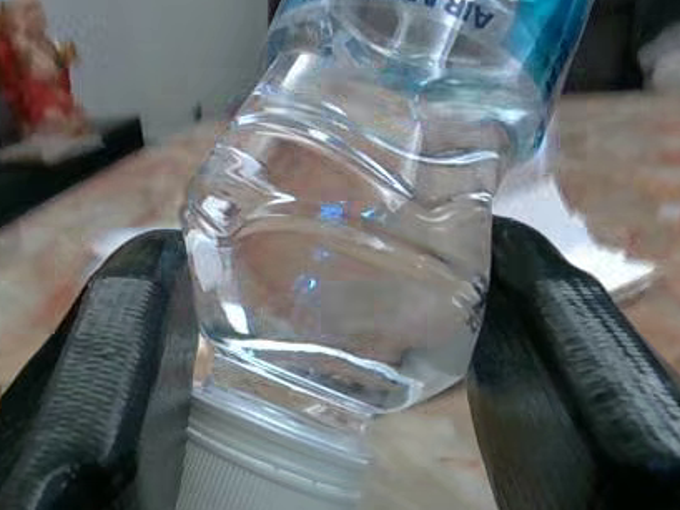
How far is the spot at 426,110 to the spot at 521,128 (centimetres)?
1.5 cm
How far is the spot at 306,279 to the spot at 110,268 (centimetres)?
2.6 cm
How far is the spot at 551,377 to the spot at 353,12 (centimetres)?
5.8 cm
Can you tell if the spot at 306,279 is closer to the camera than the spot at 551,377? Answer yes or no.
no
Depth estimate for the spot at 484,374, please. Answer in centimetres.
9.2 cm
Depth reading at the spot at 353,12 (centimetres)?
9.7 cm
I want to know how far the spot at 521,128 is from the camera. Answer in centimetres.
9.9 cm
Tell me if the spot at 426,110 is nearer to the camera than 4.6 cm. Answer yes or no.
no
